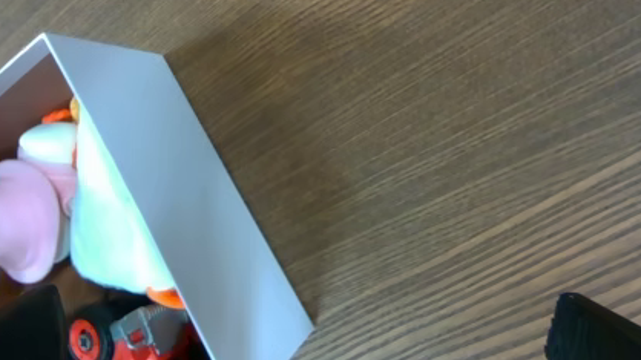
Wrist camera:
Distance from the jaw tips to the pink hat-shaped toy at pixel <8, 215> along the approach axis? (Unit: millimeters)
150 mm
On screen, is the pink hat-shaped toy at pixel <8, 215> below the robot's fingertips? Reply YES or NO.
NO
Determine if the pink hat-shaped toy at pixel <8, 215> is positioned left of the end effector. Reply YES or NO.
YES
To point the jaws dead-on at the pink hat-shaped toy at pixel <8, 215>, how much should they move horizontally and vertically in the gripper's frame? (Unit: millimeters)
left 167 mm and down 82 mm
